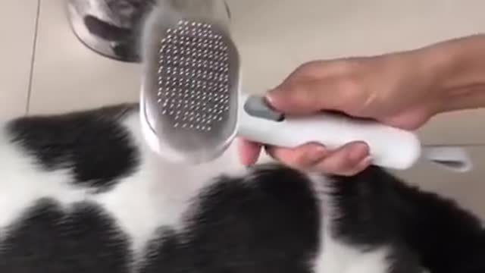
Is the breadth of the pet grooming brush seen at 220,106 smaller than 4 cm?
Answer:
No.
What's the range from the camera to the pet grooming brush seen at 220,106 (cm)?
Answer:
109.9 cm or so.
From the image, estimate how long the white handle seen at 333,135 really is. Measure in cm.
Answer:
It measures roughly 11.8 cm.
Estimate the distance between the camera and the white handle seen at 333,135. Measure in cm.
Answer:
That's 113.3 cm.
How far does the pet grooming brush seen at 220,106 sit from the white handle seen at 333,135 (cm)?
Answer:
That's roughly 8.2 cm.
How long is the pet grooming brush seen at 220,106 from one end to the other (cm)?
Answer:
Somewhere around 17.9 cm.
